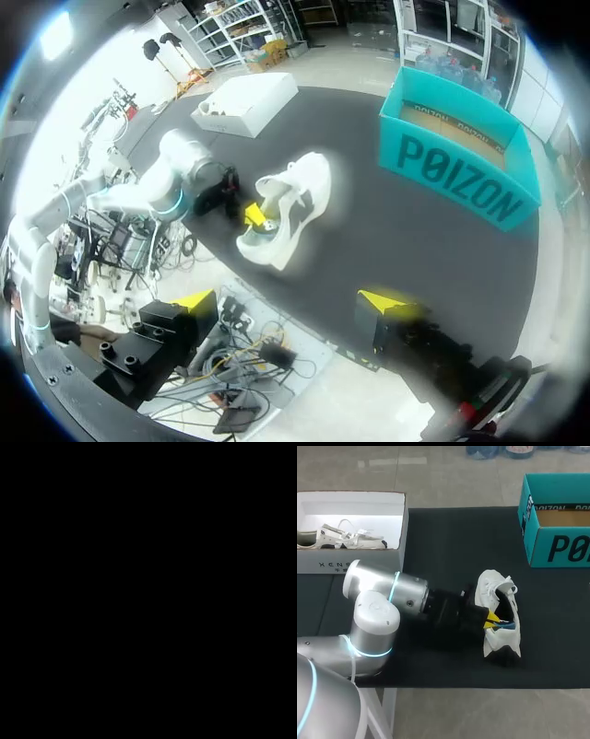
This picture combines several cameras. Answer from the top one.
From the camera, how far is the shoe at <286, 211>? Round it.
approx. 0.35 meters
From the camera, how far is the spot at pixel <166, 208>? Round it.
approx. 0.41 meters
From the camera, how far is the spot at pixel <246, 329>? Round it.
approx. 1.00 meters
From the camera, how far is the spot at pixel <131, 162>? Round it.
approx. 1.09 meters
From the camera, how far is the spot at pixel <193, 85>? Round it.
approx. 3.58 meters
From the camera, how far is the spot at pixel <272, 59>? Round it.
approx. 2.38 meters
